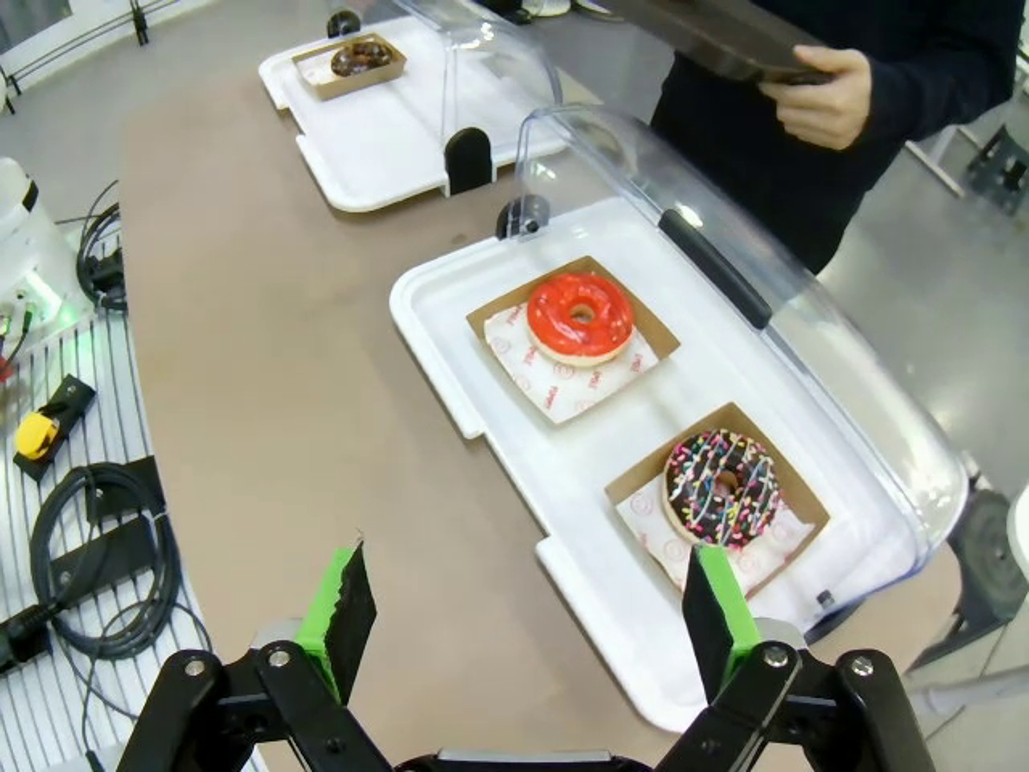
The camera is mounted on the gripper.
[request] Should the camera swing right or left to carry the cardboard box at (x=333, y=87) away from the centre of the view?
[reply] right
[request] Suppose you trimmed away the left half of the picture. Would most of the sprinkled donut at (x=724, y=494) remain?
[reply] yes
